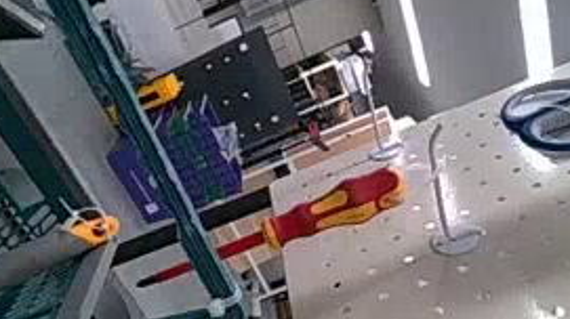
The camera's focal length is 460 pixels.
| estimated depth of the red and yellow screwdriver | 30.1 cm |
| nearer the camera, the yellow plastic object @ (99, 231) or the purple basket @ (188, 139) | the yellow plastic object |
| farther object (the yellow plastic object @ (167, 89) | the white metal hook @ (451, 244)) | the yellow plastic object |
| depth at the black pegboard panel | 329.4 cm |
